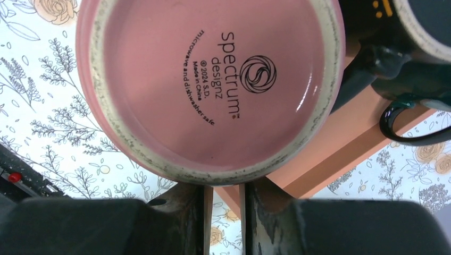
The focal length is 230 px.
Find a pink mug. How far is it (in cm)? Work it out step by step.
Position in the image: (210, 74)
Endpoints: (84, 92), (336, 92)
Size in the image = 336 - 84 = 252 px
Physical size ~ 7.9 cm
Distance = focal length * physical size / size in the image = 230 * 7.9 / 252 = 7.2 cm
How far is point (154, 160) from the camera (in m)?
0.076
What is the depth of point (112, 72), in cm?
6.6
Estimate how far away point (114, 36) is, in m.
0.062
